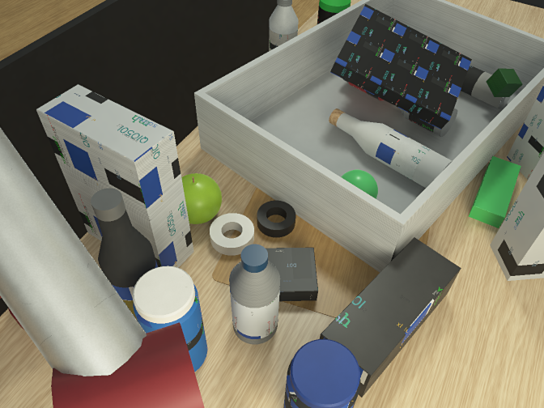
> Can you tell me whether the spot at pixel (444,70) or the box located at (124,163) is closer to the camera?
the box located at (124,163)
> The bottle located at (393,148) — depth in metres?
0.816 meters
> How far away does the jar located at (170,306) sit from the point where this was shot in metres?
0.503 meters
